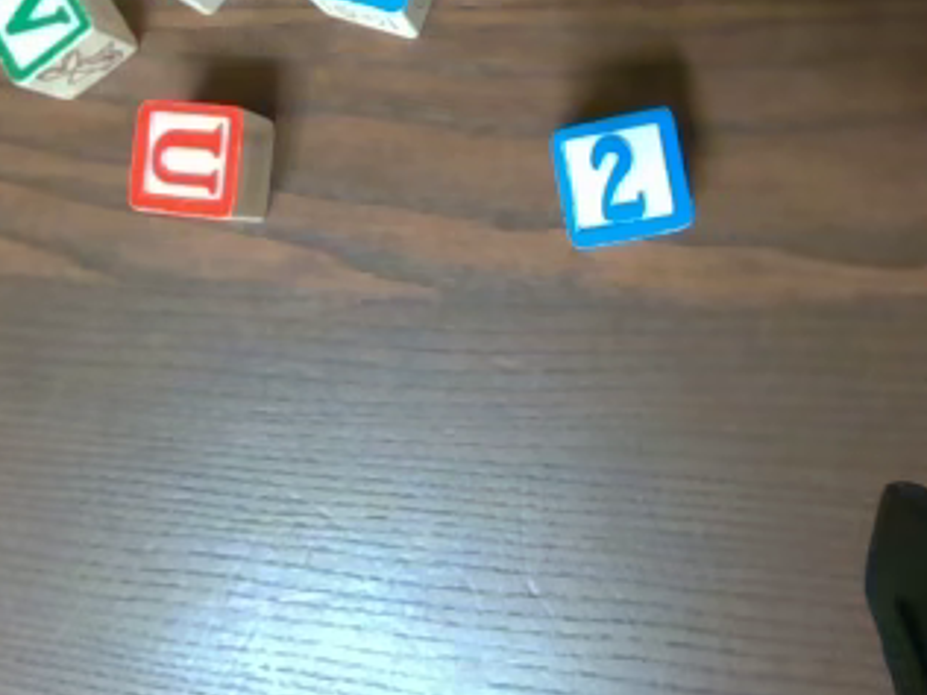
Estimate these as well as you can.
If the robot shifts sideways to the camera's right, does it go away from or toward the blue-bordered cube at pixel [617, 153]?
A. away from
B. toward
B
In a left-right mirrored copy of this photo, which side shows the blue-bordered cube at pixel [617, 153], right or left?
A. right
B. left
B
